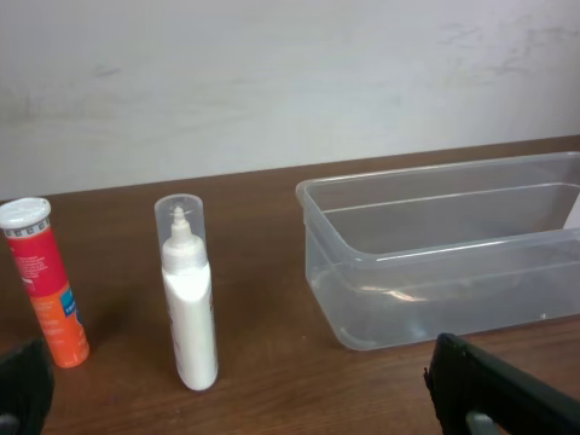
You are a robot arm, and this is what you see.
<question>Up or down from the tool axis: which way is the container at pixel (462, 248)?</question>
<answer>down</answer>
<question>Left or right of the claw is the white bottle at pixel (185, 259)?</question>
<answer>left</answer>
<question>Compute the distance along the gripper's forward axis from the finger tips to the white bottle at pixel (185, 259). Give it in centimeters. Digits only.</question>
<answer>13.3</answer>
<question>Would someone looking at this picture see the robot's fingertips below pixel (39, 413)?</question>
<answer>no</answer>
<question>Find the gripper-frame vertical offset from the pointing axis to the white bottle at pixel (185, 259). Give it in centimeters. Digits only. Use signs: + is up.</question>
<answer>-5.5</answer>
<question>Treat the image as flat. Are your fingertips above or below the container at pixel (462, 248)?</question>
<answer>below</answer>
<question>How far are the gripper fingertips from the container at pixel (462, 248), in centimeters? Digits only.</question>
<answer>22.8</answer>
